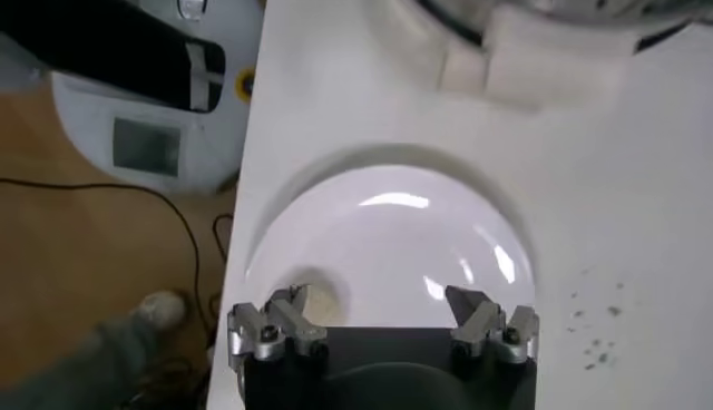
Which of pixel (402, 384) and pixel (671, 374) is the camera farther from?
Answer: Looks like pixel (671, 374).
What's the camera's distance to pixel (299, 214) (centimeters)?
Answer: Pixel (299, 214) sits about 37.4 centimetres away.
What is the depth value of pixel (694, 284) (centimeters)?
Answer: About 41.2 centimetres from the camera.
